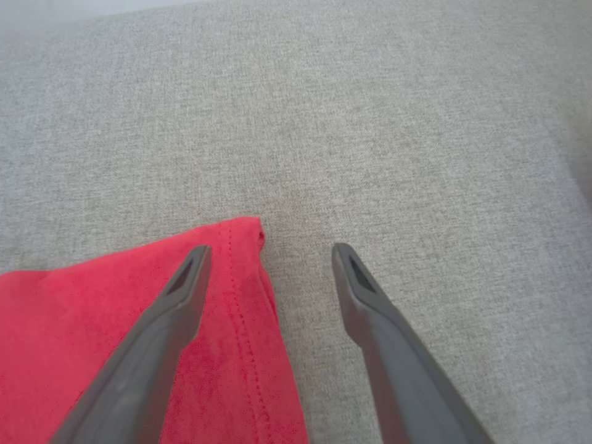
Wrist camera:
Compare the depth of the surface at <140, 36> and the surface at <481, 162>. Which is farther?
the surface at <140, 36>
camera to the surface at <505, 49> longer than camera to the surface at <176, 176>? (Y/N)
Y
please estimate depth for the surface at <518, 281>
128 millimeters
